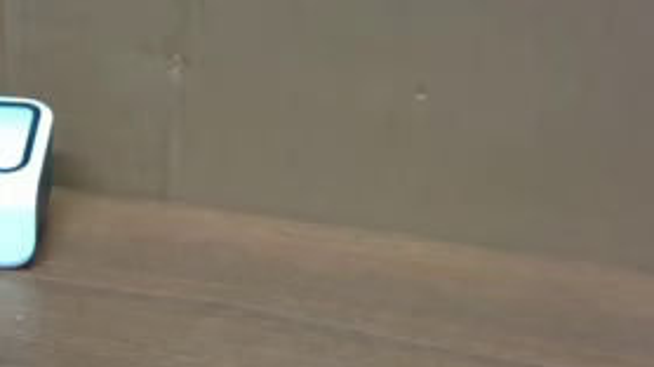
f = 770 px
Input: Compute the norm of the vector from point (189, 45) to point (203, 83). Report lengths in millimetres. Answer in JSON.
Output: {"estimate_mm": 31}
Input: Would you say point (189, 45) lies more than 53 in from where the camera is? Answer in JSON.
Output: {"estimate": false}
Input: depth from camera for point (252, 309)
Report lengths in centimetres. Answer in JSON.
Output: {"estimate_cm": 49.8}
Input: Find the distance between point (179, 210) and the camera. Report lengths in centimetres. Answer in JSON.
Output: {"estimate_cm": 63.4}
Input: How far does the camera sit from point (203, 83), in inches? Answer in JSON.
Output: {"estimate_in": 23.9}
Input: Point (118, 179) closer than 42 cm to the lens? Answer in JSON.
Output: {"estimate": false}
